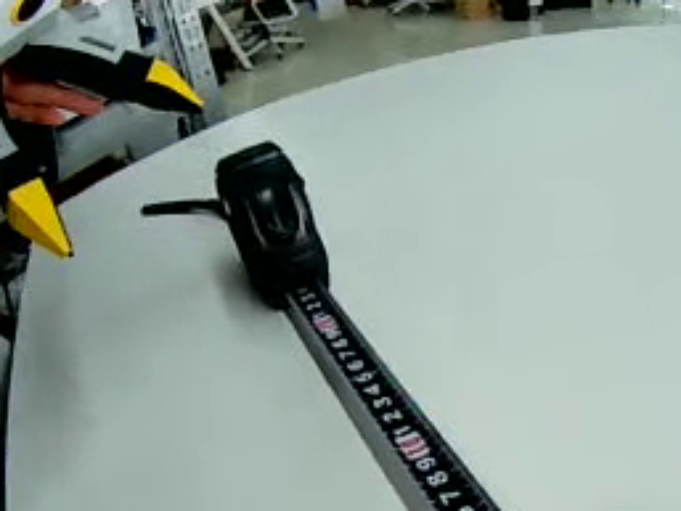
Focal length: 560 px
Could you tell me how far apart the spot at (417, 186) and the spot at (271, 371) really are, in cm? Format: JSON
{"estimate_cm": 20.0}
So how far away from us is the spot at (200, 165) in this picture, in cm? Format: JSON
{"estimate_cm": 59.0}
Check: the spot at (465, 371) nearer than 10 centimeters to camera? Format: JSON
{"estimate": false}
